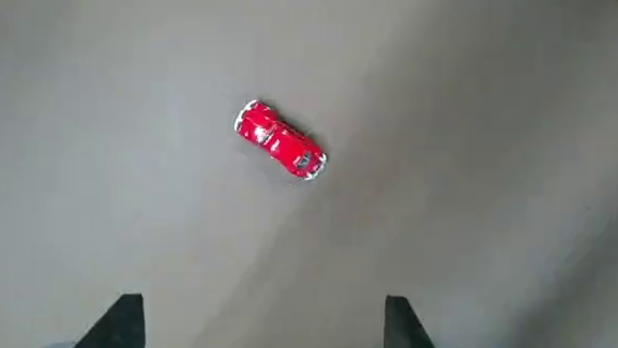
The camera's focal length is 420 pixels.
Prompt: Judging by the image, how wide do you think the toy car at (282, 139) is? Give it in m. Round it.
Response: I'd put it at 0.04 m.

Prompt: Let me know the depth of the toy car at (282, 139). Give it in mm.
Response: The depth is 472 mm.

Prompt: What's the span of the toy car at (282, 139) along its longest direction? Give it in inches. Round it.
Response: around 5 in

